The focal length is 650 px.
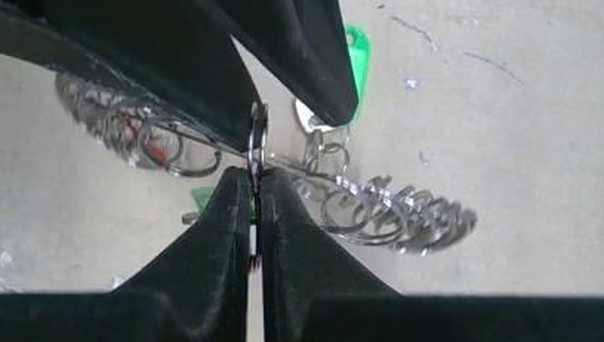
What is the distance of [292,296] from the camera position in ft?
0.251

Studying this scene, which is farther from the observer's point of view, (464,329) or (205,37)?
(205,37)

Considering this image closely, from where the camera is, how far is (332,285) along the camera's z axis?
0.276ft

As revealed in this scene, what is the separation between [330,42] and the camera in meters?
0.136

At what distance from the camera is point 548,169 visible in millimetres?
322

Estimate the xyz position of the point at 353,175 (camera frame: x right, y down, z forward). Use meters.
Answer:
(0.023, 0.002, 0.305)

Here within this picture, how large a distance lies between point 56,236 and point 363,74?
0.158m

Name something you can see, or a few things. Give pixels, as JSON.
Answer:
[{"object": "keyring", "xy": [351, 202]}]

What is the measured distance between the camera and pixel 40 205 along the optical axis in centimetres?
28.2

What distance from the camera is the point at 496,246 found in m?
0.319

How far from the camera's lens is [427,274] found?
0.313 metres

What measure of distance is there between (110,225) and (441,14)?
0.185m

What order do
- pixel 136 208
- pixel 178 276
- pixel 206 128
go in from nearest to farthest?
pixel 178 276 → pixel 206 128 → pixel 136 208

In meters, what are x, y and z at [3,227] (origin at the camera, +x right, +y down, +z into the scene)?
(-0.132, 0.025, 0.280)

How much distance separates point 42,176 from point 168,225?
2.37 inches

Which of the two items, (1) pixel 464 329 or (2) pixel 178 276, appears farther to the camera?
(2) pixel 178 276

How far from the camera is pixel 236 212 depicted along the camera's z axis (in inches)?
4.42

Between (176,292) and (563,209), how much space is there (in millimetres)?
284
